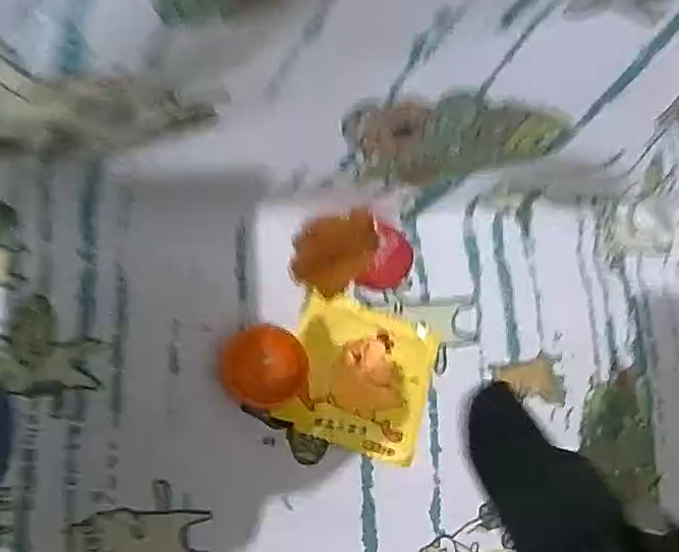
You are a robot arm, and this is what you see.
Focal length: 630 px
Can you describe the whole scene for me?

A few small, colorful items are grouped together on a pale fabric printed with stripes and cartoon-like figures. They include a yellow square packet, a round orange object, a round red object and a brownish-orange scrap. A dark gripper finger reaches in from the lower right.

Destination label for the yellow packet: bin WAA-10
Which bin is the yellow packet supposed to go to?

Bin WAA-10

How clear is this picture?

It is fairly blurry, with soft edges and smeared detail.

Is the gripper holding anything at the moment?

No, the dark gripper finger in view doesn't appear to be holding anything.

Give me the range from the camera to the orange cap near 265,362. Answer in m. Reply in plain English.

Estimated at 0.224 meters.

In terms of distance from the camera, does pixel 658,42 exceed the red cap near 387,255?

No

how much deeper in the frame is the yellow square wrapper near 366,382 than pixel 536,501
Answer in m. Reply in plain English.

Looks like 0.153 meters.

